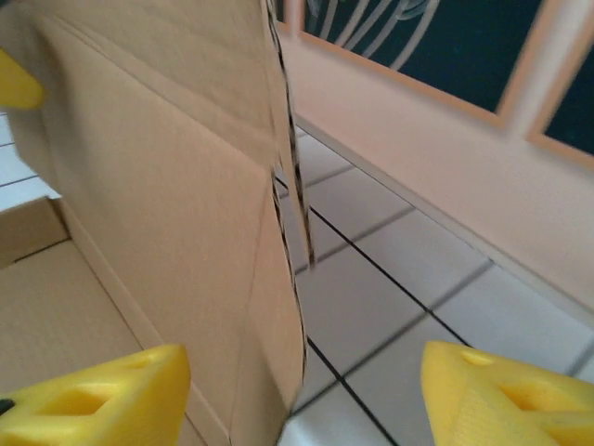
Estimate the true distance between the surface at column 337, row 73 and the surface at column 125, row 156. Report lengths in cm. Number only.
38.1
From the camera, how far is the surface at column 332, row 255 in cm? Number only.
35.6
Which one is more in the foreground, the surface at column 377, row 283 or the surface at column 125, row 156?
surface at column 125, row 156
please estimate depth for the surface at column 337, row 73
Report lengths in cm. Number only.
49.1
